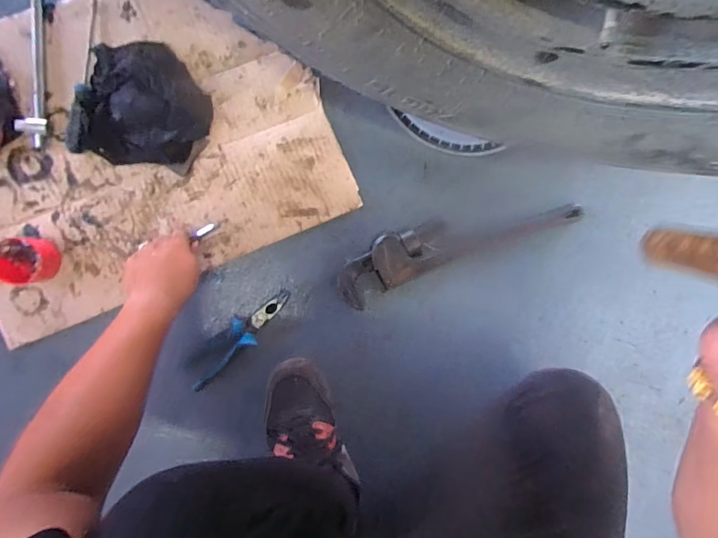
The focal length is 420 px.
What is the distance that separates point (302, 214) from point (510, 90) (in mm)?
397

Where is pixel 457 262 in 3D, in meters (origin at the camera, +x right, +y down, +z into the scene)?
(0.168, -0.010, 0.707)

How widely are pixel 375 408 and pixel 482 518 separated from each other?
21.6 cm

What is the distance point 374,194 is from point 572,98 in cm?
39.3

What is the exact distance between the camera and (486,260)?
71.8 centimetres

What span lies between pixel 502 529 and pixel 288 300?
43.6 cm

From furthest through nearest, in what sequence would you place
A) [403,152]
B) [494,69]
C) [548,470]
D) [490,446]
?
[403,152]
[490,446]
[548,470]
[494,69]

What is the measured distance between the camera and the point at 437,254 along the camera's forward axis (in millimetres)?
693

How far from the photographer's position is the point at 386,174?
27.40 inches

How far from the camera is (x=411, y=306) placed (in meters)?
0.70

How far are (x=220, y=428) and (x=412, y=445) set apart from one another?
12.36 inches

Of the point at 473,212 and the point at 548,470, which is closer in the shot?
the point at 548,470

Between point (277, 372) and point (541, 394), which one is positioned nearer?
point (541, 394)

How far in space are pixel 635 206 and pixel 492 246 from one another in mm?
250

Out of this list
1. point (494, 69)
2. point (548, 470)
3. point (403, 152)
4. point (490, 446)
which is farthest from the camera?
point (403, 152)

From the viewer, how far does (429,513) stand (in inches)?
24.25

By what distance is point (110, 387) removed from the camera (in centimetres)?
43.6

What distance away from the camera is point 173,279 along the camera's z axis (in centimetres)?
60.4

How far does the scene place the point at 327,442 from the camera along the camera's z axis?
0.61m

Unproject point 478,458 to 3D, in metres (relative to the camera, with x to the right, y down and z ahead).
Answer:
(0.174, 0.276, 0.608)

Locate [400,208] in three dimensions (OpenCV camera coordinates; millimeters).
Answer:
(69, -101, 702)

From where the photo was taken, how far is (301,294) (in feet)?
2.24

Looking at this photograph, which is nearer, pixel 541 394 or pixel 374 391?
pixel 541 394
